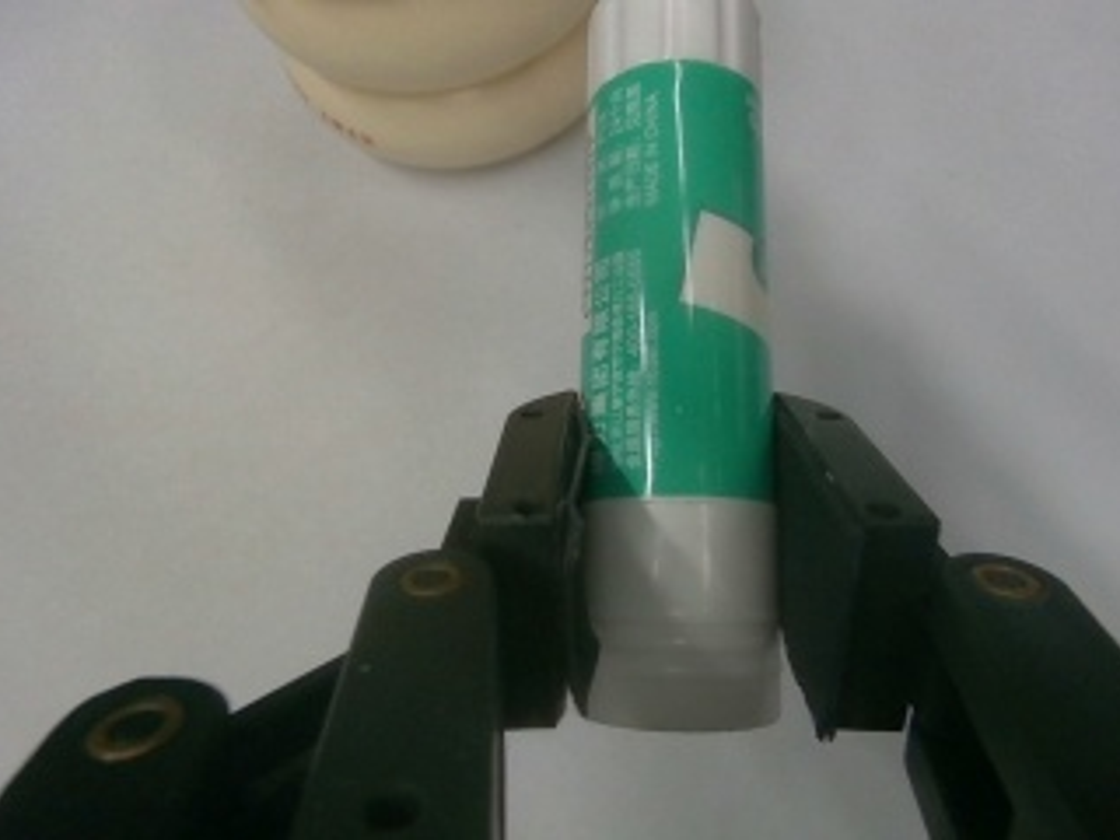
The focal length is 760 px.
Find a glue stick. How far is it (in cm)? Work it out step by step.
Location: (677, 393)
Edge pixels: (582, 366), (768, 364)
Size in pixels = sqrt((768 - 582)^2 + (366 - 364)^2) = 186 px
Physical size ≈ 2.4 cm
Depth = focal length * physical size / size in pixels = 760 * 2.4 / 186 = 9.8 cm
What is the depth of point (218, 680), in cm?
19.0
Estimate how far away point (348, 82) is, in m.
0.184
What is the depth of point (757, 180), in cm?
10.8
